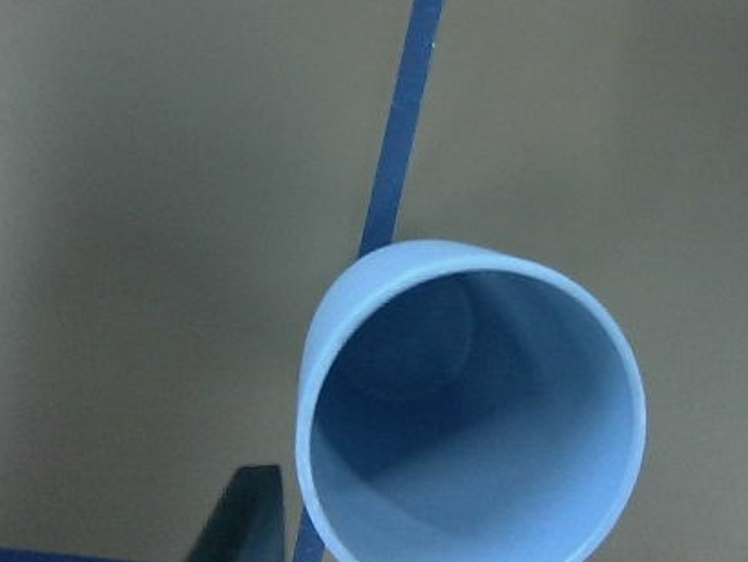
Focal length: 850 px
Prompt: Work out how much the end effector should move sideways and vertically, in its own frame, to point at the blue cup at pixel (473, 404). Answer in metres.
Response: To line the gripper up with the blue cup at pixel (473, 404) in its own frame, it should move 0.012 metres left and 0.025 metres down.

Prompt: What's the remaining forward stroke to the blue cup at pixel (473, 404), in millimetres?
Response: Something like 107 millimetres.

